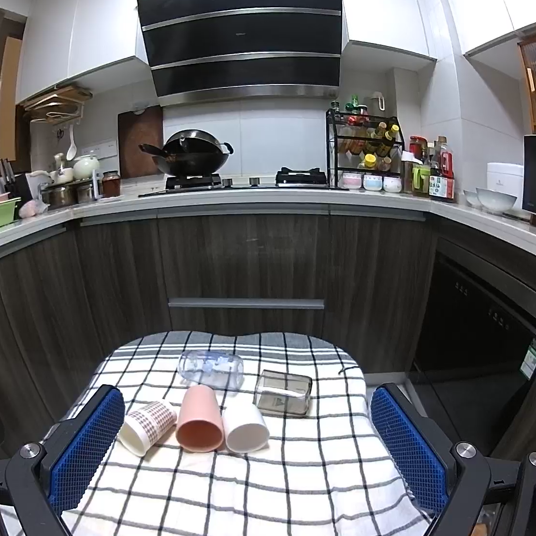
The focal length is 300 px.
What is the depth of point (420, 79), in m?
0.951
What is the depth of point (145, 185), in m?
1.472
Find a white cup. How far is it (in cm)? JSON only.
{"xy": [245, 427], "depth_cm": 40.8}
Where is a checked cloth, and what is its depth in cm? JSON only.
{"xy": [244, 501], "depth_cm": 34.3}
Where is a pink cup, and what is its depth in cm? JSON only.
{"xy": [199, 426], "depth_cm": 44.5}
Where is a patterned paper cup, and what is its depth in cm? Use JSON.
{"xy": [147, 426], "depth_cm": 41.2}
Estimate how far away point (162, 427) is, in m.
0.436
